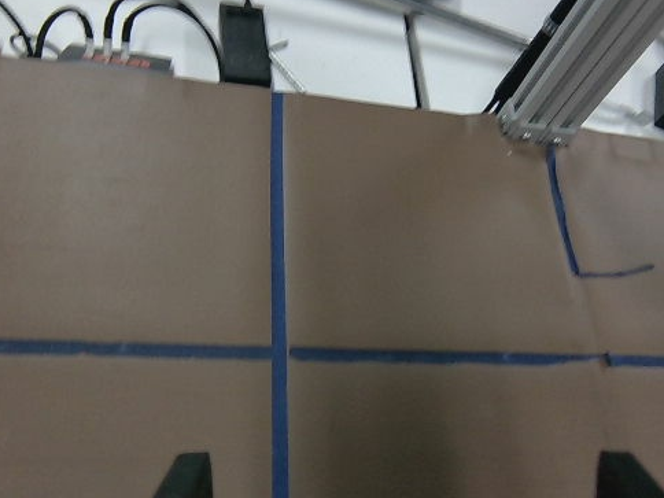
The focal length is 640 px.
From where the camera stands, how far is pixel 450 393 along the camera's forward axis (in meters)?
0.43

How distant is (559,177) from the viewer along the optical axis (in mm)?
534

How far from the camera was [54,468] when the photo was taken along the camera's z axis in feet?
1.20

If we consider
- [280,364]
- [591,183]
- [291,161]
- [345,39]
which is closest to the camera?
[280,364]

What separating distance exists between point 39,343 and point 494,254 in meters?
0.32

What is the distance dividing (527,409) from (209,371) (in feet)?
0.71

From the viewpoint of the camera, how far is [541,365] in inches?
17.89

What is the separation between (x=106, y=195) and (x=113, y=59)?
121mm

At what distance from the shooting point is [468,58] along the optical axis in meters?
0.68

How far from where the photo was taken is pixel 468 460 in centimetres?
41.5

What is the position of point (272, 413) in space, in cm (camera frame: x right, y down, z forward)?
(-3.7, 10.3, 40.3)

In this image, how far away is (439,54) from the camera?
2.210 feet

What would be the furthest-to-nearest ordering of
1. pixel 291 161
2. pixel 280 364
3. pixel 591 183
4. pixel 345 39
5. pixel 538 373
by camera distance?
1. pixel 345 39
2. pixel 591 183
3. pixel 291 161
4. pixel 538 373
5. pixel 280 364

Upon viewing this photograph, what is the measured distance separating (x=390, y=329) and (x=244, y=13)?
0.34m

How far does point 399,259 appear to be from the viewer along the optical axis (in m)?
0.47

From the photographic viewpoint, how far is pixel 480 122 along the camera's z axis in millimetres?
543

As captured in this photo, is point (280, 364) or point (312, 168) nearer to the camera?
point (280, 364)

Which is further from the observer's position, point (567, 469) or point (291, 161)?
point (291, 161)

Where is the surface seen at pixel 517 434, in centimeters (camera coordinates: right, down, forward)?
(12.6, 12.6, 42.9)

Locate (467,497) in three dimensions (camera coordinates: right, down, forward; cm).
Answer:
(8.6, 15.8, 40.4)

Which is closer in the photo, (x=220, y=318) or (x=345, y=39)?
(x=220, y=318)

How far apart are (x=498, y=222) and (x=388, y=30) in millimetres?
280

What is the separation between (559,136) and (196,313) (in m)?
0.35
